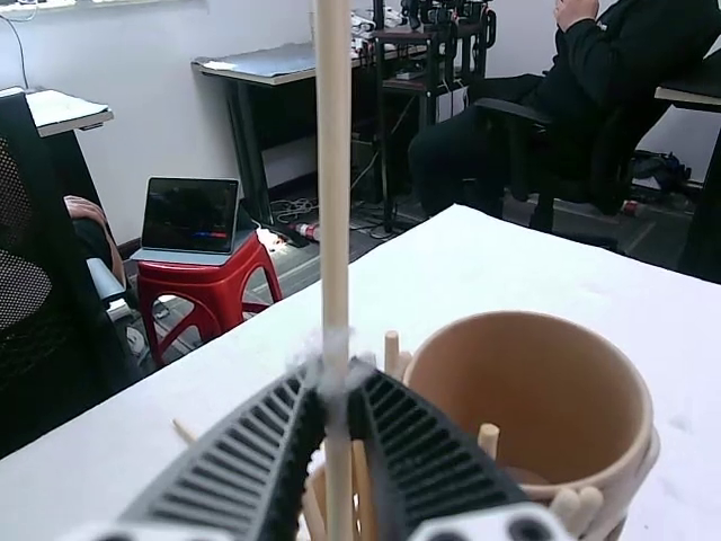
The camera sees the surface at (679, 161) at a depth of 2.502 m.
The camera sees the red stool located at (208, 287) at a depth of 1.265 m.
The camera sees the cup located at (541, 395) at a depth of 0.197 m.
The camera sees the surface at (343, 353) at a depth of 0.118 m.
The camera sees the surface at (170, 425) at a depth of 0.403 m.
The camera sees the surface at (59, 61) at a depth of 1.937 m.
